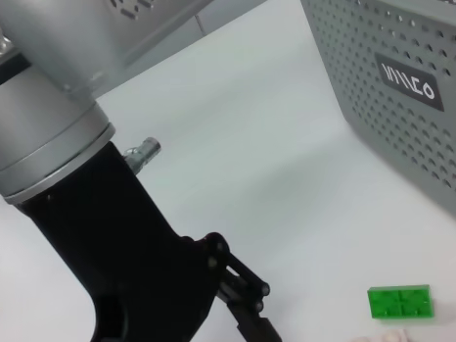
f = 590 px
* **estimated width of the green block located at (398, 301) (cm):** 1.7
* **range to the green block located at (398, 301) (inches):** 13.0
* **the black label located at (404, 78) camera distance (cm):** 32.3
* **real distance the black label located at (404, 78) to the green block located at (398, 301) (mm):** 122
